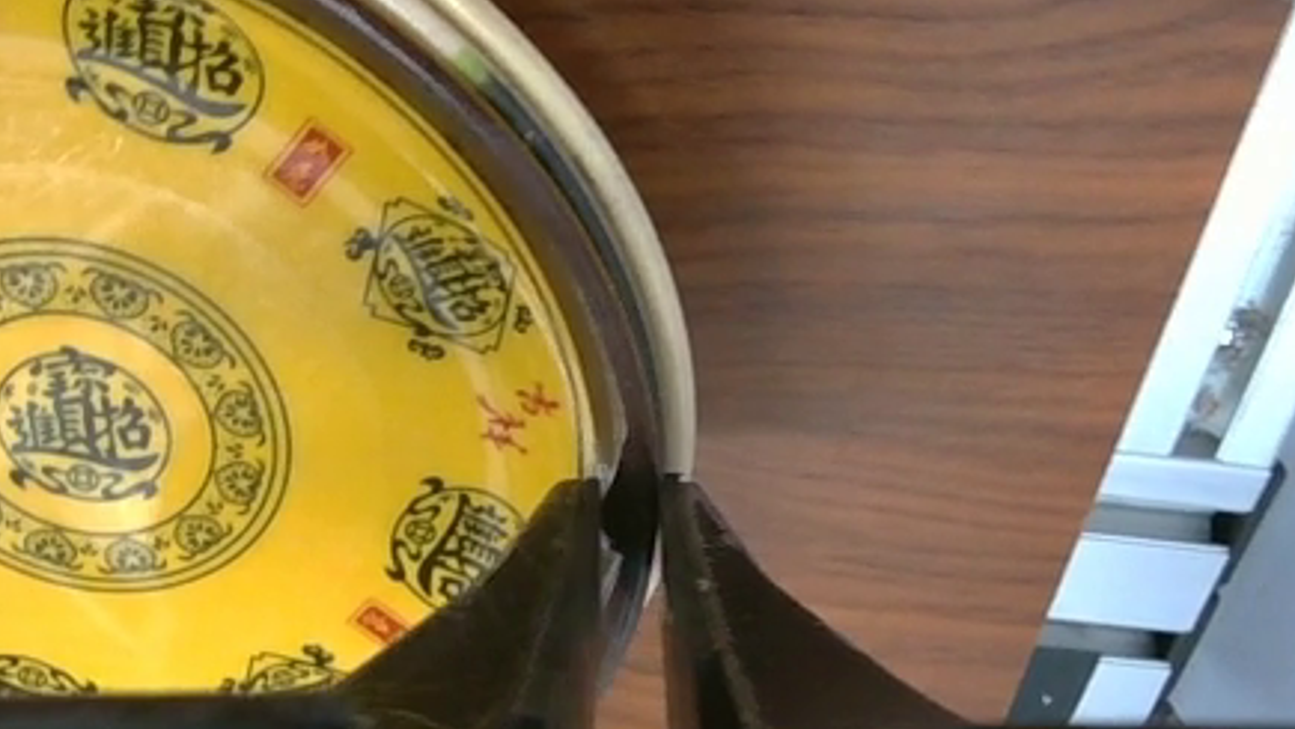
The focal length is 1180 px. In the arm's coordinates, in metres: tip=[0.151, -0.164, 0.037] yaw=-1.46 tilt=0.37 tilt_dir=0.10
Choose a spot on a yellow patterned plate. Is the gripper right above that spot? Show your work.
Yellow patterned plate: pixel (78, 406)
Where the gripper would land: (626, 504)
Gap right in the image ~ -0.071 m
Gap up in the image ~ 0.010 m
Image right, in the arm's axes = (cos(yaw), sin(yaw)) = (cos(-1.46), sin(-1.46)) = (0.111, -0.994)
Image up, in the arm's axes = (-sin(yaw), cos(yaw)) = (0.994, 0.111)
Move = gap right * image right + gap up * image up = -0.071 * (0.111, -0.994) + 0.010 * (0.994, 0.111) = (0.002, 0.072) m
Target = tip + move = (0.151, -0.164) + (0.002, 0.072) = (0.153, -0.092) m
Distance to move = sqrt(0.002**2 + 0.072**2) = 0.072 m
Lined up (within 0.02 m)? 0.072 >= 0.02, so no
